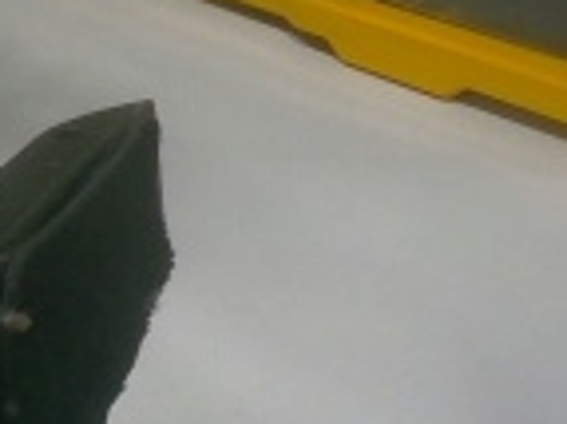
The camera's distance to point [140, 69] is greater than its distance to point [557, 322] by 4.7 inches.
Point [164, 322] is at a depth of 9.5 inches.
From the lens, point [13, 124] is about 12.8 inches away.
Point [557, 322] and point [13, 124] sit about 8.0 inches from each other.
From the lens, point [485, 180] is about 11.0 inches away.
